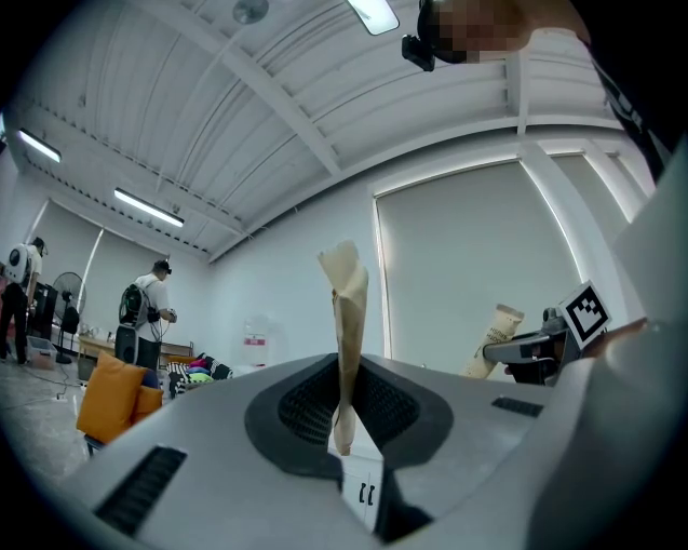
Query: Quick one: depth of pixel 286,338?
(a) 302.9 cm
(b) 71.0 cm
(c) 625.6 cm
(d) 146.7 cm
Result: (d)
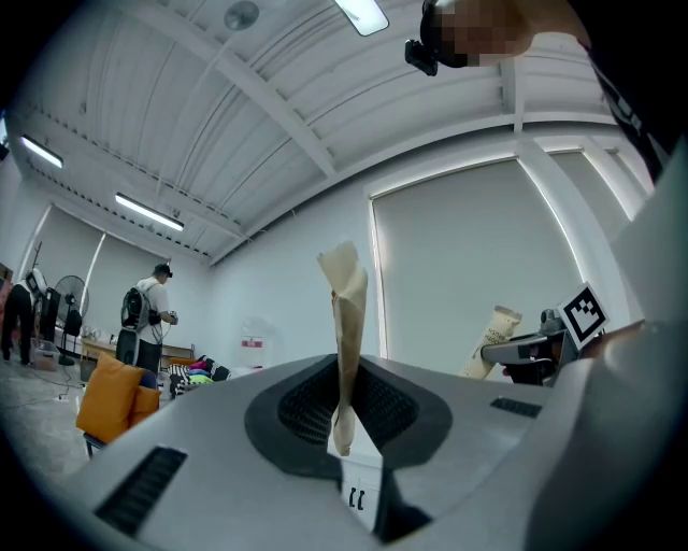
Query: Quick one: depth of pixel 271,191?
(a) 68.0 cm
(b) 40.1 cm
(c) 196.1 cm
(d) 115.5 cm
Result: (c)
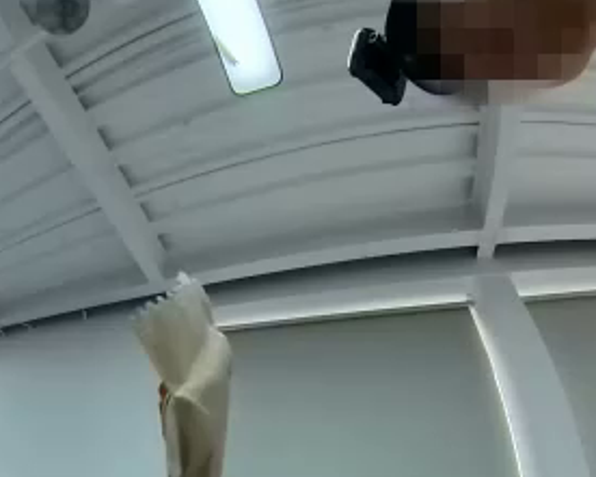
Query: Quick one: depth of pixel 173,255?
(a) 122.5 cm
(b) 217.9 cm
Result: (b)
